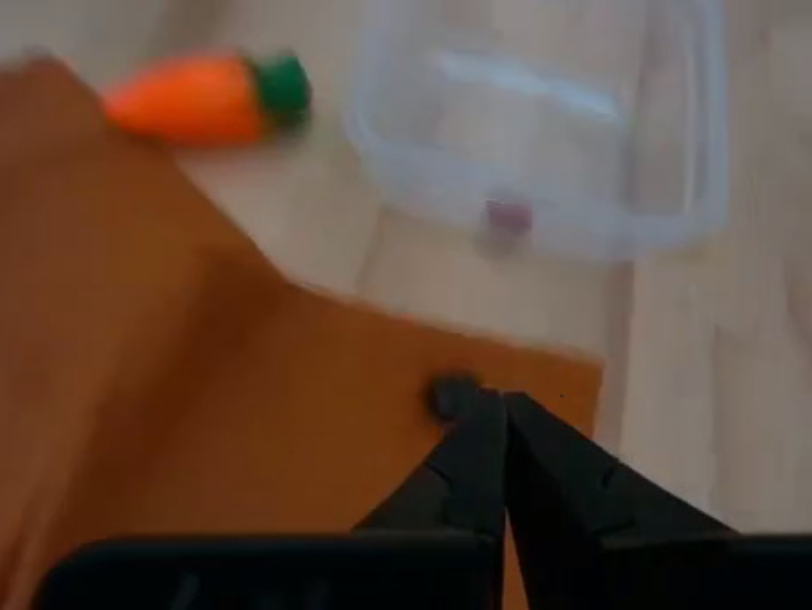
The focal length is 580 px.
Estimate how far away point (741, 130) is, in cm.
37.2
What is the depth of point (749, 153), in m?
0.36
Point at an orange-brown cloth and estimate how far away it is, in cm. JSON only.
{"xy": [133, 389], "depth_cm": 21.1}
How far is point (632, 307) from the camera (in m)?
0.30
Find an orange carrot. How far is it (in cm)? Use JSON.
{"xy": [208, 98], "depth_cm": 25.8}
